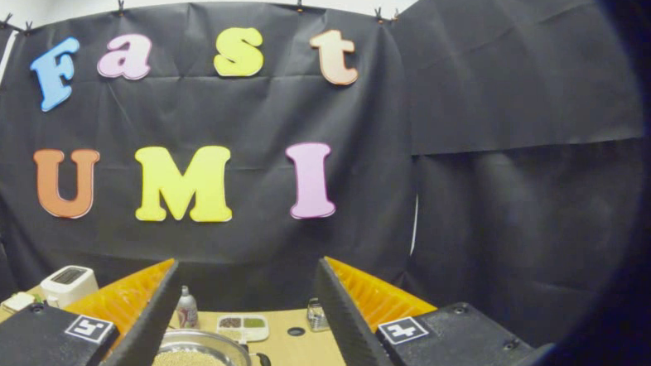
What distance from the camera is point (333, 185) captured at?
949 mm

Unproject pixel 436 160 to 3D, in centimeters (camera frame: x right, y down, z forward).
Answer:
(40.6, -8.0, 89.7)

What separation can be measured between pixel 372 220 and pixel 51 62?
1575mm

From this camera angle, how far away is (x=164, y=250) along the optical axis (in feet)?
2.543

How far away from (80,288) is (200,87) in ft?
2.956

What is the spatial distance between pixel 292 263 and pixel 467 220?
622 millimetres

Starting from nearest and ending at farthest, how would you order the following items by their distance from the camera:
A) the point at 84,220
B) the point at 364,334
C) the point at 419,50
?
the point at 364,334 < the point at 84,220 < the point at 419,50

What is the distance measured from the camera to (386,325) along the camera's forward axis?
8.2 cm

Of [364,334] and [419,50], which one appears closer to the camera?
[364,334]

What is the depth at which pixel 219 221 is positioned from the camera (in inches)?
33.02

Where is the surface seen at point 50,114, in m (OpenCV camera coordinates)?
(-1.056, -0.293, 0.591)

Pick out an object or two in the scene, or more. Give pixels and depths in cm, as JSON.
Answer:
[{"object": "bottle", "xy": [186, 310], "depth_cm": 61.1}, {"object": "divided dish", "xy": [243, 327], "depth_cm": 69.8}]

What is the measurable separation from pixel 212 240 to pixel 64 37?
1280mm

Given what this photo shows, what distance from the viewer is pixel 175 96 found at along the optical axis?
790mm

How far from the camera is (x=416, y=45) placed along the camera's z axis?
36.10 inches

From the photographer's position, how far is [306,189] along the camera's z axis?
91.7cm

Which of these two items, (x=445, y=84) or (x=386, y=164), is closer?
(x=445, y=84)

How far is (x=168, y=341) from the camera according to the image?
0.446 meters
